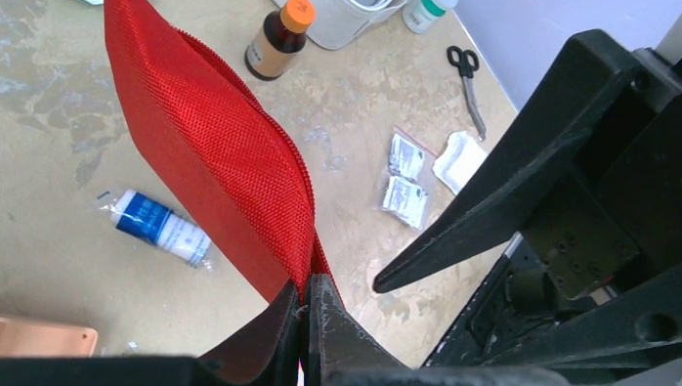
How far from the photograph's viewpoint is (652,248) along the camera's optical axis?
5.54 inches

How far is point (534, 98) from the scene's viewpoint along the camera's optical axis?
15.0 cm

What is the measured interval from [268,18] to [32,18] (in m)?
0.202

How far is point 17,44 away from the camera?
349mm

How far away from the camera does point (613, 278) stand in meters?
0.159

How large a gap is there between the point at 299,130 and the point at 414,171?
160 millimetres

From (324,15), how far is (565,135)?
1.259 feet

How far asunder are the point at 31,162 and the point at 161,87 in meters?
0.267

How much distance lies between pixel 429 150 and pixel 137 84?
17.97 inches

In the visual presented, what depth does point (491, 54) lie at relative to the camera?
72.3 cm

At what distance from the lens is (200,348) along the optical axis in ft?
1.191

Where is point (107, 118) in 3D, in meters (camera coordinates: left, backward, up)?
(0.208, -0.371, 0.066)

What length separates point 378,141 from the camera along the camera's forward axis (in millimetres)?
525

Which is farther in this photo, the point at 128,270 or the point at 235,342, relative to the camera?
the point at 128,270

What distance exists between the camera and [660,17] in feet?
1.803

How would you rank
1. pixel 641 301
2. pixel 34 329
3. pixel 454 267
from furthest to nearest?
pixel 454 267
pixel 34 329
pixel 641 301

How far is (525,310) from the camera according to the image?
0.538m

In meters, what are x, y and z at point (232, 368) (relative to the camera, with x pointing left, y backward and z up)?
(0.019, -0.071, -0.030)

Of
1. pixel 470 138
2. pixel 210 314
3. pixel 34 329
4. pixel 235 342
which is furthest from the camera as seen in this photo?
pixel 470 138

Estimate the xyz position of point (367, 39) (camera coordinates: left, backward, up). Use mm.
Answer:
(-35, -557, 200)

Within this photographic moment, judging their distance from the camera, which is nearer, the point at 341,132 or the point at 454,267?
the point at 341,132

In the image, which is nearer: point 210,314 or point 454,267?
point 210,314

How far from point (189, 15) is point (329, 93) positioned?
0.171 m
